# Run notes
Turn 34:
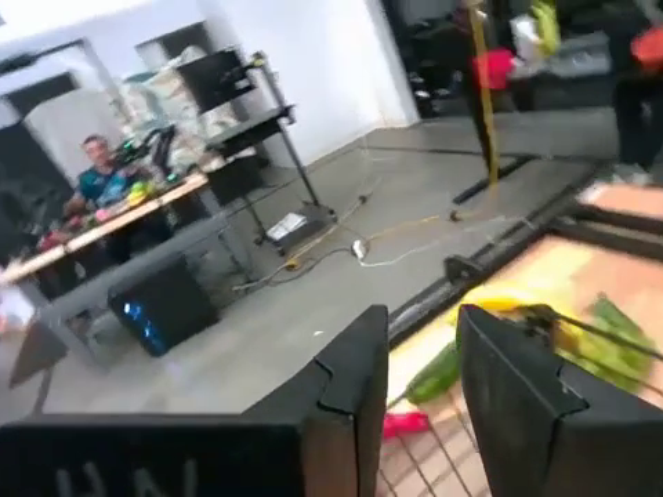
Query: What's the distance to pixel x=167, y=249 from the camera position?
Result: Estimated at 2.39 m.
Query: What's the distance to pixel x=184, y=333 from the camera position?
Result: Roughly 2.45 m from the viewpoint.
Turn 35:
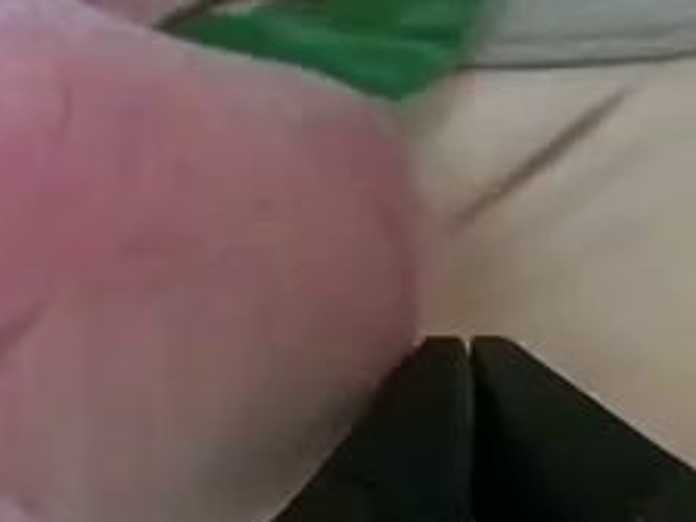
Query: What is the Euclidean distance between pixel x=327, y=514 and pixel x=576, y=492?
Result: About 0.02 m apart.
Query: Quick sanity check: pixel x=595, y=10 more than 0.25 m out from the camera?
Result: nope
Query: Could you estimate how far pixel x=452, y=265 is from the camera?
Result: Depth: 0.15 m.
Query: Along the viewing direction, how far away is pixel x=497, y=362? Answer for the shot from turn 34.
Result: 0.07 m, roughly.
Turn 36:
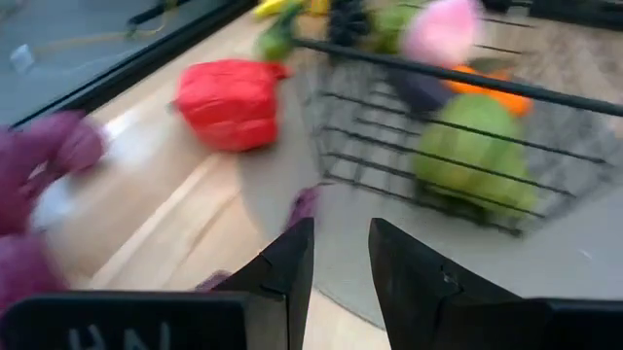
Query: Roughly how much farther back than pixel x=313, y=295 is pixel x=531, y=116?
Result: Approximately 0.15 m.
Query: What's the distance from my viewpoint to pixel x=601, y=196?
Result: Roughly 0.29 m from the viewpoint.
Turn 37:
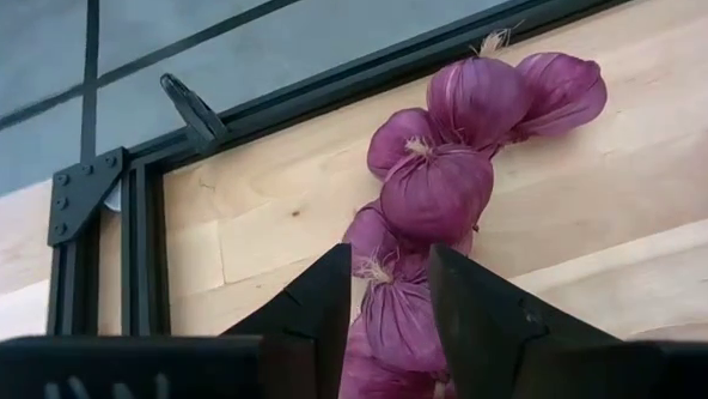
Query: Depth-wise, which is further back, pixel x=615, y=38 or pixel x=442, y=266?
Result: Pixel x=615, y=38 is further away.
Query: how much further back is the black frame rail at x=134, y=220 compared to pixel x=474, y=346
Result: by 0.20 m
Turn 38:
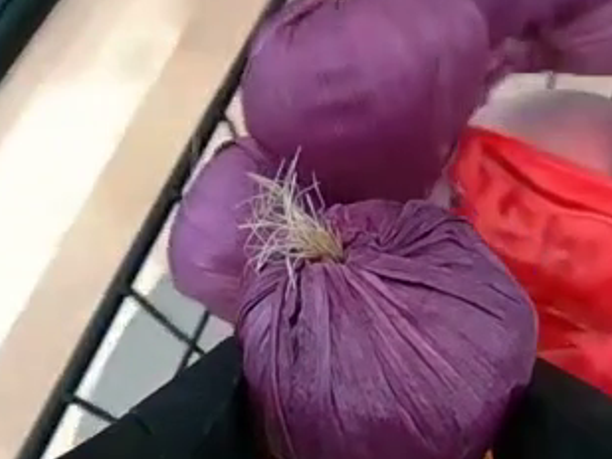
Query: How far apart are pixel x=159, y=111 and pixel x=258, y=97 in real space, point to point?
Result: About 0.26 m apart.
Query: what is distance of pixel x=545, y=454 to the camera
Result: Roughly 0.08 m from the viewpoint.
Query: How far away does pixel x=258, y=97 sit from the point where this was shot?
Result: The depth is 0.13 m.
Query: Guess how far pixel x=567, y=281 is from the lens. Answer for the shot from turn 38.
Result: 0.15 m from the camera.
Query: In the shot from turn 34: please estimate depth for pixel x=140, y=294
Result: Approximately 2.30 m.
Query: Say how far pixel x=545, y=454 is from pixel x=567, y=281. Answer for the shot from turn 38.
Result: Roughly 0.08 m.
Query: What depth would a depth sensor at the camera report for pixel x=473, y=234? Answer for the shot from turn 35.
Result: I'd estimate 0.15 m.
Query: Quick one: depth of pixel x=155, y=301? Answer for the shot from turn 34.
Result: It's 2.35 m away.
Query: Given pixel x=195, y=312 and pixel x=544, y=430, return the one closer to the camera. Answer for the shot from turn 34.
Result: Pixel x=544, y=430 is closer to the camera.
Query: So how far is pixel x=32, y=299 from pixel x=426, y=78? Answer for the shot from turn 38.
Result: Straight line: 0.26 m.
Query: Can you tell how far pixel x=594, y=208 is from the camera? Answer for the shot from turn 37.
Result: It's about 0.23 m away.
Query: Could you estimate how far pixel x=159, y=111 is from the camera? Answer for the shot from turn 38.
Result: Looks like 0.37 m.
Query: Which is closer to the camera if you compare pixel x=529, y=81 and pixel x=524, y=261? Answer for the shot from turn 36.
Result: Pixel x=524, y=261 is nearer the lens.
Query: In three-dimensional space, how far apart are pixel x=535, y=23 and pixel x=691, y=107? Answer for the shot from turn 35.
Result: ~0.03 m
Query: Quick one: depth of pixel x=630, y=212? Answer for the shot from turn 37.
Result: Somewhere near 0.22 m.
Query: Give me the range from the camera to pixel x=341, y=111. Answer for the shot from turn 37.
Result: The depth is 0.30 m.
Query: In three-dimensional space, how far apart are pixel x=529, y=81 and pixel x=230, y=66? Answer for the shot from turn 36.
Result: That's roughly 0.39 m.
